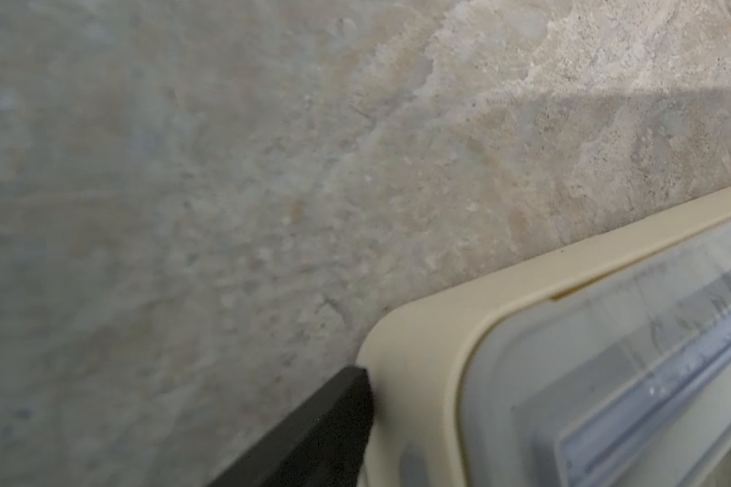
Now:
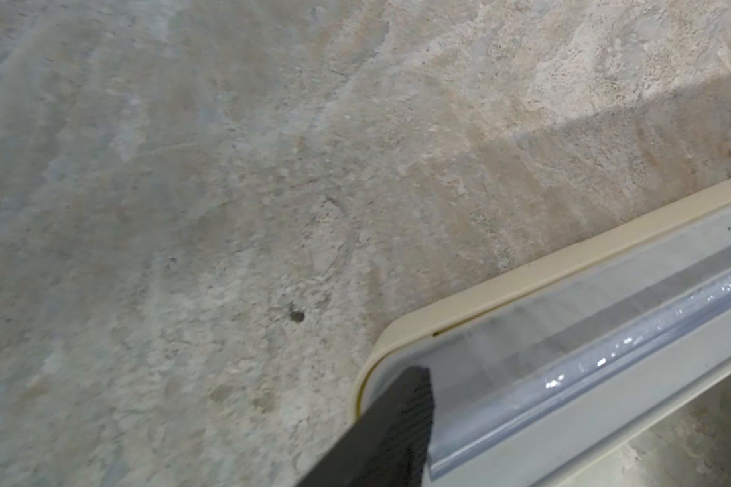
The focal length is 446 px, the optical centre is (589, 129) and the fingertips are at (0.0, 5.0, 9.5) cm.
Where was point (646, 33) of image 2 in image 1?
[672, 128]
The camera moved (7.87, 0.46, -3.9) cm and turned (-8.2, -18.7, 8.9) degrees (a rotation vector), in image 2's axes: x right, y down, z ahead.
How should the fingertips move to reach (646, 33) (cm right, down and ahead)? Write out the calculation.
Same point in image 1: (672, 128)
Lens distortion: small
Corrected for the turn = (672, 128) rotated by (8.2, 18.7, -8.9) degrees = (834, 32)
Parallax in x = 834 - 646 = 188 px
Pixels from centre = 834 - 589 = 245 px
Depth = (focal length × move right - pixels from centre × move ahead) / parallax = (446 × 7.87 - 245 × (-3.9)) / 188 = (3510.02 - (-955.5)) / 188 = 4465.52 / 188 = 23.8 cm
Right of the camera ≈ 3.1 cm
Down from the camera ≈ -4.8 cm
Offset = (right, down, depth) - fingertips = (3.1, -4.8, 23.8) - (0.0, 5.0, 9.5) = (3.1, -9.8, 14.3) cm
Is that point where the fingertips would close? no
